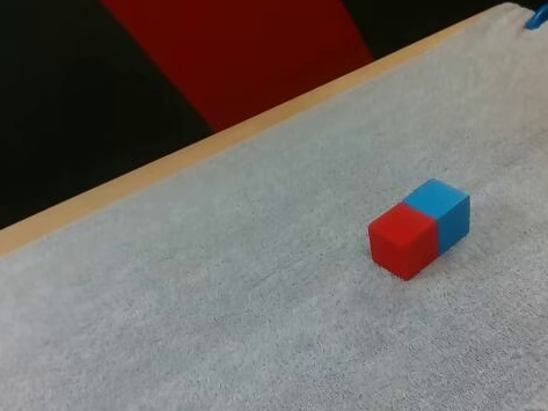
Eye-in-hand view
The z-distance from the camera to the red cube seen at 403,236 is 0.54 meters.
Along the camera's viewing axis, the blue cube seen at 437,199 is 0.57 meters out.
Side to side, the width of the red cube seen at 403,236 is about 0.06 meters.
